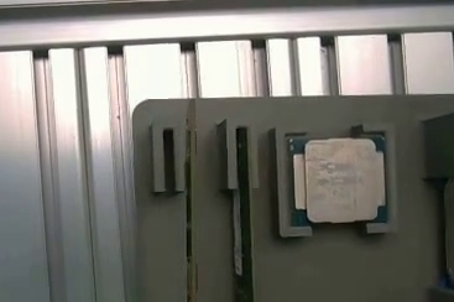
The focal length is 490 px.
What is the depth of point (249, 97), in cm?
26.4
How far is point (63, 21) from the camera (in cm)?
26.4
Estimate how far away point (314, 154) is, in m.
0.250
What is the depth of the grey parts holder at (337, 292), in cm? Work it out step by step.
Physical size: about 16.8 cm
Opposite edges: (138, 251), (441, 249)
Size in the image = sqrt((441 - 138)^2 + (251 - 249)^2) = 303 px
Depth = focal length * physical size / size in the image = 490 * 16.8 / 303 = 27.2 cm
